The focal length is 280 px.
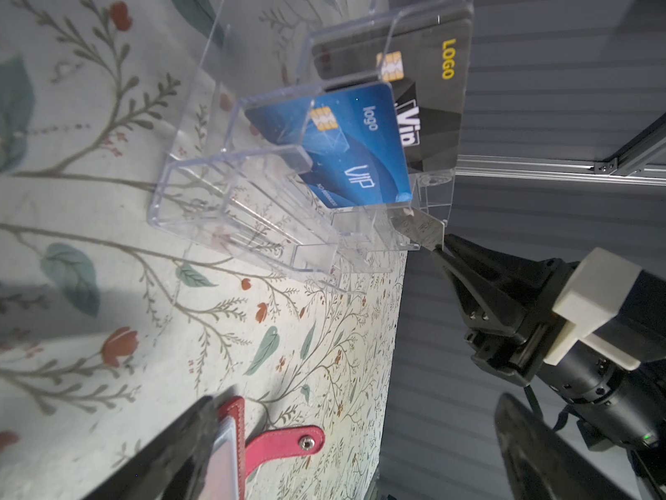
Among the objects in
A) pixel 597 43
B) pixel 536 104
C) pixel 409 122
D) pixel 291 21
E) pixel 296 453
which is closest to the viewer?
pixel 409 122

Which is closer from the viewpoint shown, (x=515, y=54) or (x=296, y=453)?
(x=296, y=453)

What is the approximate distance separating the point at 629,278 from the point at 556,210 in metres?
0.668

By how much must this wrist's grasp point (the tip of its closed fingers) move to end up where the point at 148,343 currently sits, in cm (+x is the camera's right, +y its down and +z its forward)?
(-7.6, -1.8, 1.6)

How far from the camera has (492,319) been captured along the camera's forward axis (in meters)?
0.196

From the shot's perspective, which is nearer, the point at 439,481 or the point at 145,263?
the point at 145,263

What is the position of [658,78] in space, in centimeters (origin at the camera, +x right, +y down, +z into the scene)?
(47.5, -23.4, 37.0)

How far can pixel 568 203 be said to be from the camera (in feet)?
2.063

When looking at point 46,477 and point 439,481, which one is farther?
point 439,481

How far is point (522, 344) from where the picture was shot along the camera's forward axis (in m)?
0.191

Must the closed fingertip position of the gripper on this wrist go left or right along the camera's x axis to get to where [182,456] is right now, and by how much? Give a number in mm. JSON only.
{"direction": "left", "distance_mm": 49}

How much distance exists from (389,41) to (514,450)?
0.127 m

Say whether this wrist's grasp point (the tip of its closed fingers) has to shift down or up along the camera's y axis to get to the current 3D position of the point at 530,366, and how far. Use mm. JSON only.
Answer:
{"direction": "down", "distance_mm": 24}

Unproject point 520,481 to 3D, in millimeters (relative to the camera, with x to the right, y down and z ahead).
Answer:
(55, 63, 78)

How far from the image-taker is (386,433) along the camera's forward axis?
2.341ft

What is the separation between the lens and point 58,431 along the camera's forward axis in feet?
0.294

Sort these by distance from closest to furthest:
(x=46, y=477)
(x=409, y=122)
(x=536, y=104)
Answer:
(x=46, y=477) → (x=409, y=122) → (x=536, y=104)

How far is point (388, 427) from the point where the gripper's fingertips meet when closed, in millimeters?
738

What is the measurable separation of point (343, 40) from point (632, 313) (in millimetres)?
158

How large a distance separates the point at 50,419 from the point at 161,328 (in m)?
0.036

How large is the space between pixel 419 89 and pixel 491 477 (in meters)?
0.823

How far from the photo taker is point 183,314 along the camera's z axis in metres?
0.124

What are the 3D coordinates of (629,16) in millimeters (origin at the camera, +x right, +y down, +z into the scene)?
(355, -262, 307)

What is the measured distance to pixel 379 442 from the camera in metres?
0.646

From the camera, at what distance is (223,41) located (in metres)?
0.123

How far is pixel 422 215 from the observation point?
0.681 feet

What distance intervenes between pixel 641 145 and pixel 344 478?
768 millimetres
